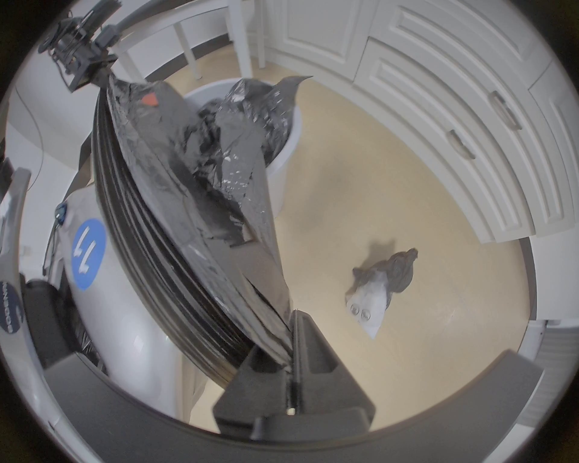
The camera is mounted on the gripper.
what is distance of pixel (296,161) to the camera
0.413 metres from the camera.

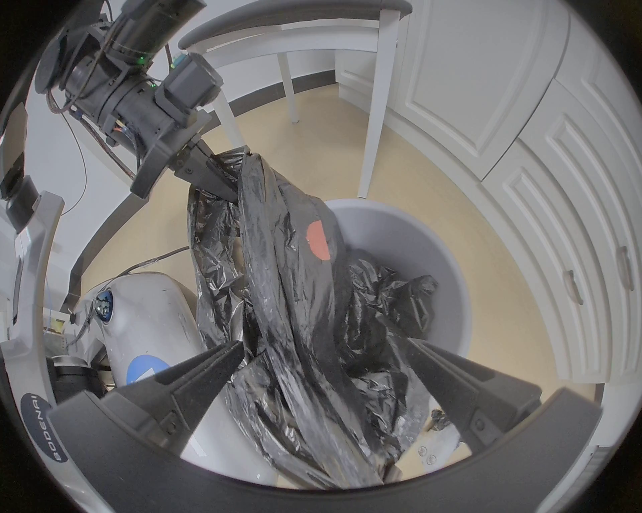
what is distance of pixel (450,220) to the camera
0.424 metres from the camera.

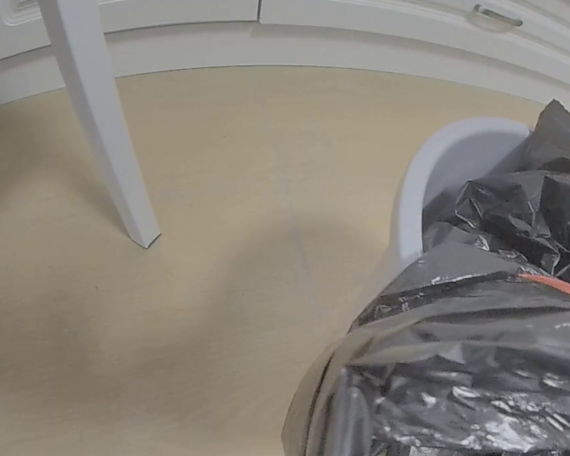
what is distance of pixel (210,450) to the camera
0.270 metres from the camera.

